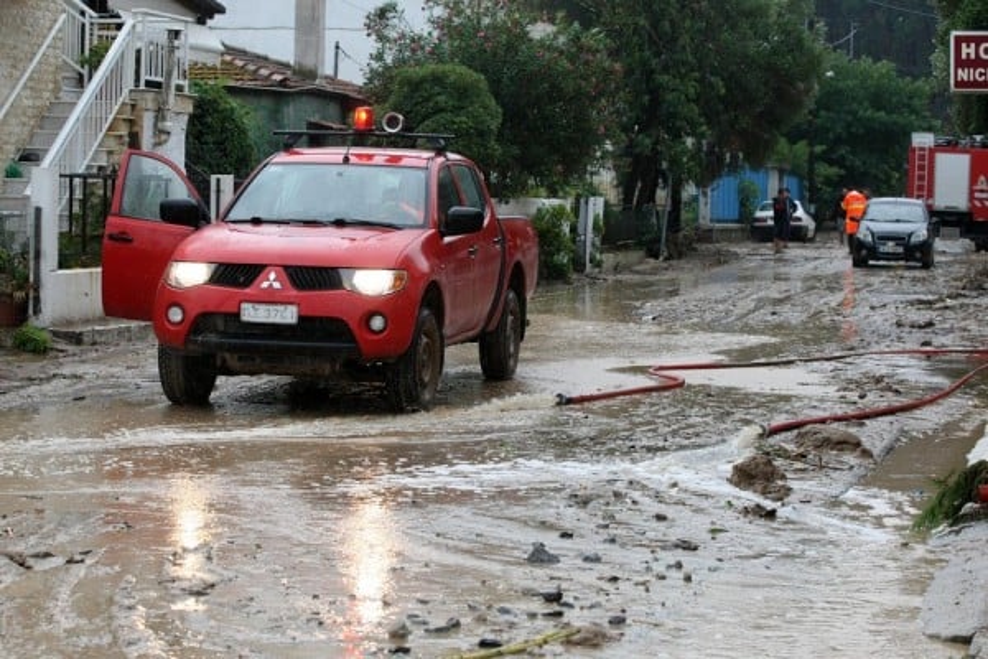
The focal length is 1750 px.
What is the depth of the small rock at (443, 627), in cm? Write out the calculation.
Edges: (426, 632), (460, 619)
True span ≈ 12.0 cm
Span in pixels = √((460 − 426)² + (632 − 619)²) = 36 px
Distance = focal length × true span / span in pixels = 1750 × 12.0 / 36 = 583.3 cm
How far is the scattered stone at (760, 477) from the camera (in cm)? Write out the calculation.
Edges: (731, 468), (791, 490)
True span ≈ 33.0 cm
Span in pixels = √((791 − 731)² + (490 − 468)²) = 64 px
Distance = focal length × true span / span in pixels = 1750 × 33.0 / 64 = 902.3 cm
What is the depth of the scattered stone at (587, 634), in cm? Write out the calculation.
Edges: (569, 634), (617, 637)
True span ≈ 16.1 cm
Span in pixels = √((617 − 569)² + (637 − 634)²) = 48 px
Distance = focal length × true span / span in pixels = 1750 × 16.1 / 48 = 587.0 cm
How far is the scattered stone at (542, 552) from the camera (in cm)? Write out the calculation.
Edges: (526, 557), (559, 559)
True span ≈ 13.4 cm
Span in pixels = √((559 − 526)² + (559 − 557)²) = 33 px
Distance = focal length × true span / span in pixels = 1750 × 13.4 / 33 = 710.6 cm
